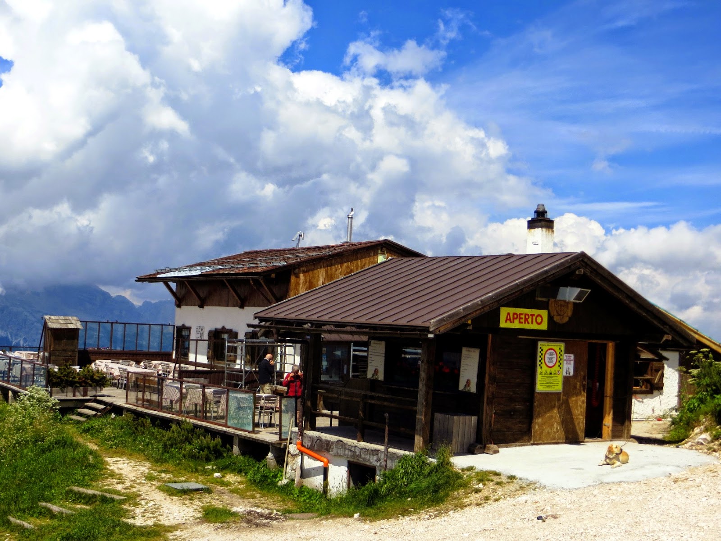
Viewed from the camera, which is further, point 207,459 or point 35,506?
point 207,459

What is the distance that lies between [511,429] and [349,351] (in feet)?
30.2

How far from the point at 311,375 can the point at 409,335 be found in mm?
3746

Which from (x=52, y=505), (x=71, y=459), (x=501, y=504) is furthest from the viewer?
(x=71, y=459)

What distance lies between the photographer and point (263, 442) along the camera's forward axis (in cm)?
1578

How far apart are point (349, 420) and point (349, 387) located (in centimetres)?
176

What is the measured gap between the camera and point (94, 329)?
3325 cm

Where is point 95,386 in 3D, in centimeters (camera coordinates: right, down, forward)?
(-804, 351, 2255)

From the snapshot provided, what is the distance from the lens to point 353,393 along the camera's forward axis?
14.6 meters

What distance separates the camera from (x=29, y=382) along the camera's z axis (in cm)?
2336

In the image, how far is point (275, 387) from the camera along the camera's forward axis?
20.7 m

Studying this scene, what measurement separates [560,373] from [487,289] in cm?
286

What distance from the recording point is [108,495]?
13516 millimetres

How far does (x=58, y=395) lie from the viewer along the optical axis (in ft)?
72.0

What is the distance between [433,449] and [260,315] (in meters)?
5.17

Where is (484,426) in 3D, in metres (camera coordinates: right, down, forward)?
(2.23, 2.81, 13.41)

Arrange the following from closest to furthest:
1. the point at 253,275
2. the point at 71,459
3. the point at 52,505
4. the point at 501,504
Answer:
the point at 501,504, the point at 52,505, the point at 71,459, the point at 253,275

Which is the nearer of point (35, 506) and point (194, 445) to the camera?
point (35, 506)

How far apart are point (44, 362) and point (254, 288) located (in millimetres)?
8014

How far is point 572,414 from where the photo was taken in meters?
15.0

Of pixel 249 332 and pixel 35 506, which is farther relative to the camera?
pixel 249 332

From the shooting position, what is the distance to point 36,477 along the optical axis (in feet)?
48.8

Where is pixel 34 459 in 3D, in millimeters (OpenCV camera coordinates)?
(-7192, 4166, 16406)
